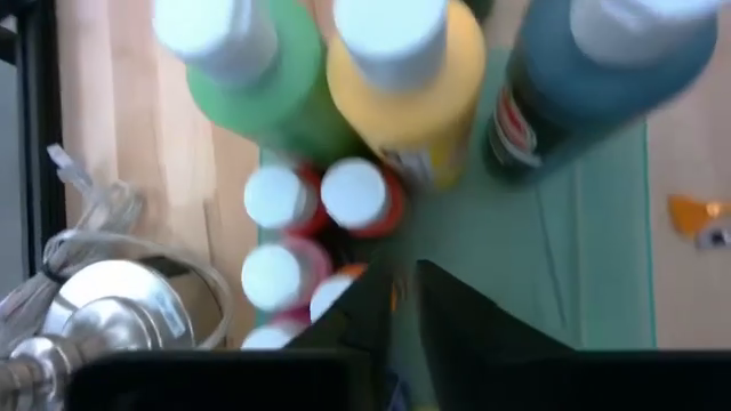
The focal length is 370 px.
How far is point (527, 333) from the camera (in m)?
0.06
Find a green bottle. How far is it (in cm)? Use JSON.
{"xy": [247, 45], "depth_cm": 10.3}
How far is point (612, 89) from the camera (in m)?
0.10
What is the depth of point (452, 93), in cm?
10.9
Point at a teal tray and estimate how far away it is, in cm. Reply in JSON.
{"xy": [544, 243], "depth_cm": 22.6}
